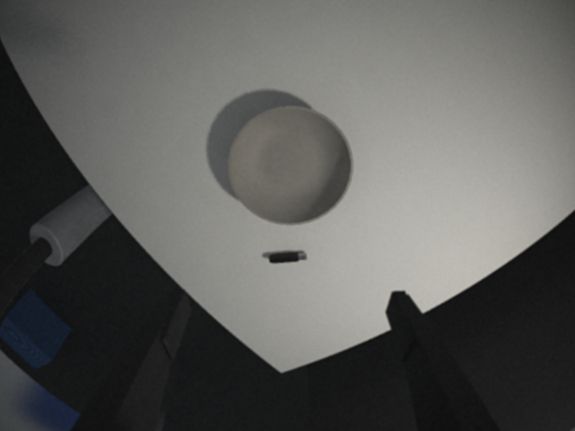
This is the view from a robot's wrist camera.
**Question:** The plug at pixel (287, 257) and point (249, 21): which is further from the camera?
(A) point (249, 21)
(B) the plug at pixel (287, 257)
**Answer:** (B)

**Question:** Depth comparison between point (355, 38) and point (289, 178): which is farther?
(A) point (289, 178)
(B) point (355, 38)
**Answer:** (A)

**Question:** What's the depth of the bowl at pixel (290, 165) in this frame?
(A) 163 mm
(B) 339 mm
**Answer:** (B)

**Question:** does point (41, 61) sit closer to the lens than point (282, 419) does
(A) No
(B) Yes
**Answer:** (B)

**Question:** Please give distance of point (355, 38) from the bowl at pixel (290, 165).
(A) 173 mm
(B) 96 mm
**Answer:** (A)

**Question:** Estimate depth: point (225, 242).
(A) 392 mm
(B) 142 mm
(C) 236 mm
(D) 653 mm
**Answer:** (A)

